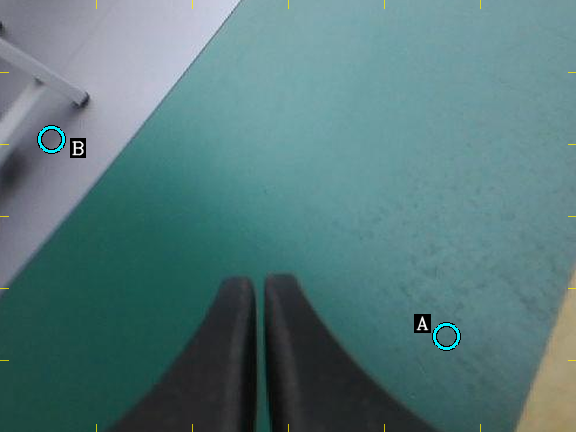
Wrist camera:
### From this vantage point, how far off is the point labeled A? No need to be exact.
36 cm

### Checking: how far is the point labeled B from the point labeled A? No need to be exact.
181 cm

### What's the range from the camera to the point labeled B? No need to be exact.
191 cm

